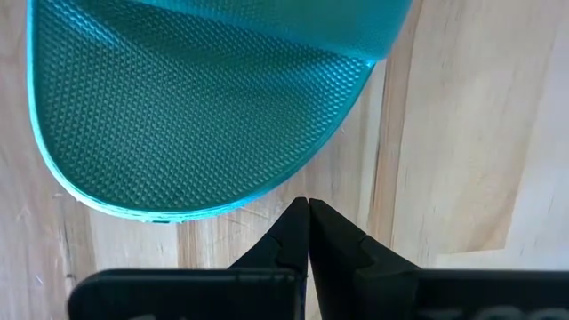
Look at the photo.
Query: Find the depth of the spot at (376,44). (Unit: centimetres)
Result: 12.0 cm
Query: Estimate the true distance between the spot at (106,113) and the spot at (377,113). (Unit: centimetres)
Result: 10.8 cm
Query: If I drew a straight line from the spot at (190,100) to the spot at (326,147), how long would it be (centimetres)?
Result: 6.0 cm
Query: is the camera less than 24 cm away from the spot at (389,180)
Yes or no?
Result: yes
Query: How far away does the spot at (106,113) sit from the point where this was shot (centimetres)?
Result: 9.9 cm
